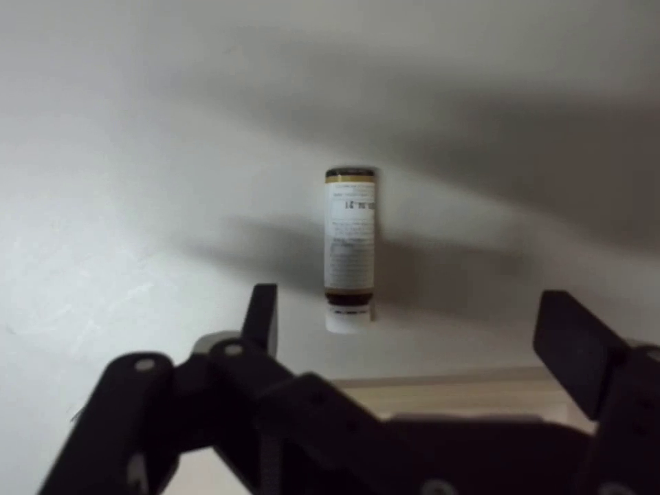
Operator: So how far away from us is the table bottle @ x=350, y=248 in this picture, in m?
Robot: I'd say 0.252 meters.
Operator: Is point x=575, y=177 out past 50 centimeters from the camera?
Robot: no
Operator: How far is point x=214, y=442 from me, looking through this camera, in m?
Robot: Roughly 0.116 meters.
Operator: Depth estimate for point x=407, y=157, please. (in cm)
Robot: It's about 25.6 centimeters away.
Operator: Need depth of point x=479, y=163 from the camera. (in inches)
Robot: 10.3 inches.
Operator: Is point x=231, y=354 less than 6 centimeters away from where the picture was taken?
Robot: no
